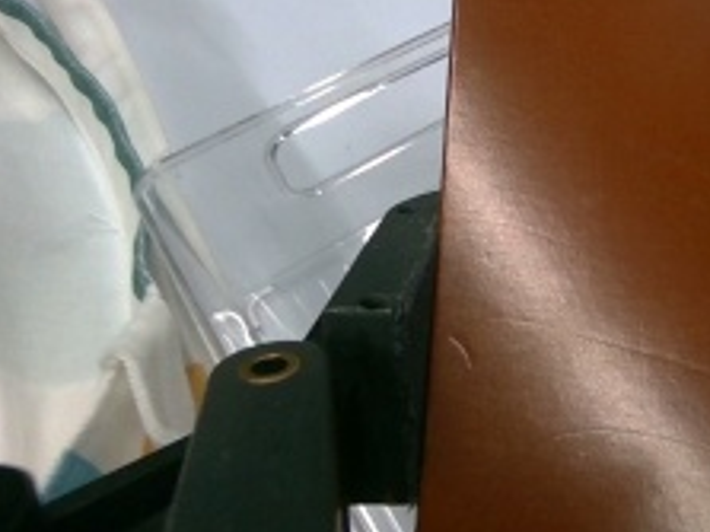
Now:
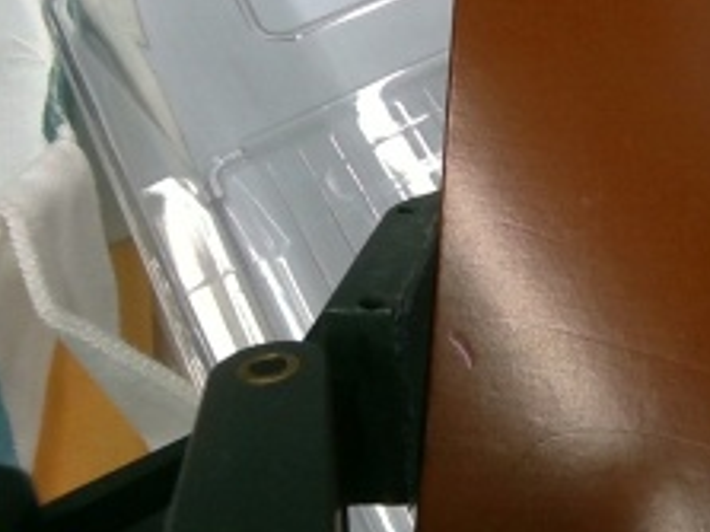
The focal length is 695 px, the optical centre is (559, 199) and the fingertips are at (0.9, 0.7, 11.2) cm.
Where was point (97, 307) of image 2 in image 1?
[182, 423]
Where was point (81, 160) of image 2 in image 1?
[166, 310]
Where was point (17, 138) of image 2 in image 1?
[97, 294]
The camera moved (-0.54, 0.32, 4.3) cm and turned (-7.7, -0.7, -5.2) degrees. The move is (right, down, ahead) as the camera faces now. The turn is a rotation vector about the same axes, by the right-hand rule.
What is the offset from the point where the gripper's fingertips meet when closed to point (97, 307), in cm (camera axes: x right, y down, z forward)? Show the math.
Match in image 1: (182, 423)
Lens distortion: small
With the camera's turn undone = (182, 423) rotated by (7.7, 0.7, 5.2) degrees = (190, 290)
Disparity in x = 190 − 97 = 93 px
Pixels from centre = 190 − 559 = -369 px
Depth = (focal length × move right − pixels from centre × move ahead) / disparity = (695 × (-0.54) − (-369) × 4.3) / 93 = (-375.3 − (-1586.7)) / 93 = 1211.4 / 93 = 13.0 cm
Right of the camera = (x − centre x) × depth / focal length = (97 − 559) × 13.0 / 695 = -8.6 cm
Down from the camera = (y − centre y) × depth / focal length = (307 − 199) × 13.0 / 695 = 2.0 cm
From the fingertips = (right, down, depth) − fingertips = (-8.6, 2.0, 13.0) − (0.9, 0.7, 11.2) = (-9.5, 1.3, 1.8) cm
Would closing now pinch that exact spot? no
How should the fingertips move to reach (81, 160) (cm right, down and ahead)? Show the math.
Match in image 1: (166, 310)
Lens distortion: small
With the camera's turn undone = (166, 310) rotated by (7.7, 0.7, 5.2) degrees = (176, 180)
Disparity in x = 176 − 81 = 95 px
Pixels from centre = 176 − 559 = -383 px
Depth = (focal length × move right − pixels from centre × move ahead) / disparity = (695 × (-0.54) − (-383) × 4.3) / 95 = (-375.3 − (-1646.9)) / 95 = 1271.6 / 95 = 13.4 cm
Right of the camera = (x − centre x) × depth / focal length = (81 − 559) × 13.4 / 695 = -9.2 cm
Down from the camera = (y − centre y) × depth / focal length = (160 − 199) × 13.4 / 695 = -0.8 cm
From the fingertips = (right, down, depth) − fingertips = (-9.2, -0.8, 13.4) − (0.9, 0.7, 11.2) = (-10.1, -1.5, 2.2) cm
Would closing now pinch that exact spot? no
